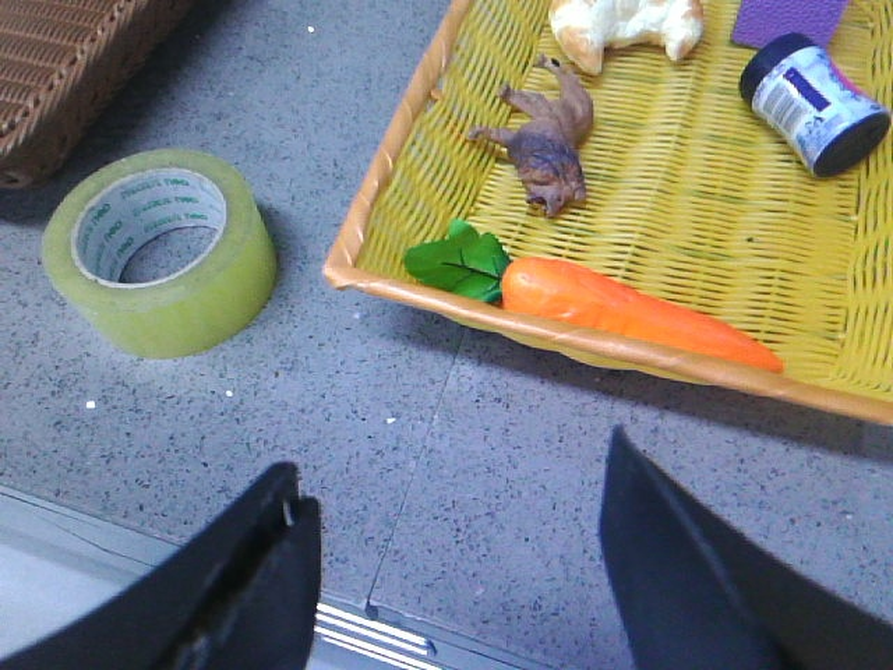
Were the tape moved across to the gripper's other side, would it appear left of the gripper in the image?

no

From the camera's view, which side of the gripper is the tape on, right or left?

left

